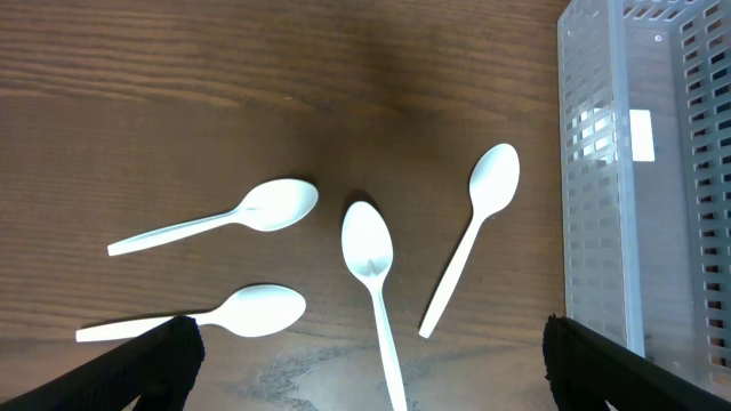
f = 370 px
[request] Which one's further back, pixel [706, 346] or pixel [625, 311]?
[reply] Pixel [706, 346]
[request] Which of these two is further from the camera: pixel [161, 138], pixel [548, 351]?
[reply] Pixel [161, 138]
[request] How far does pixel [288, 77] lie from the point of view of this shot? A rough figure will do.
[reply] Roughly 310 mm
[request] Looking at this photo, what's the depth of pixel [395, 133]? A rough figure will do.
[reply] Roughly 306 mm
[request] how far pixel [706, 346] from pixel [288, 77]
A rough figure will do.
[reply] Roughly 393 mm
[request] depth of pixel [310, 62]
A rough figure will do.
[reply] Roughly 312 mm
